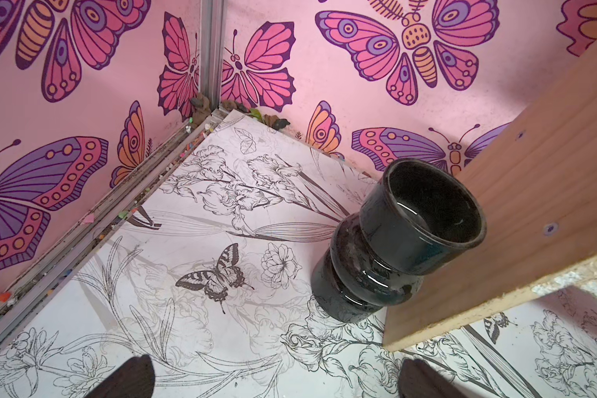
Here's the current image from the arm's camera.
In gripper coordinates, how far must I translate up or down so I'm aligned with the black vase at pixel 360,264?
Down 2.4in
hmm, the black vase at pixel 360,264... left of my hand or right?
Right
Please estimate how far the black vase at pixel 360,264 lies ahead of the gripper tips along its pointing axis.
6.0in
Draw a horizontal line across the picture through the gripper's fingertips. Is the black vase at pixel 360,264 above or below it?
Above
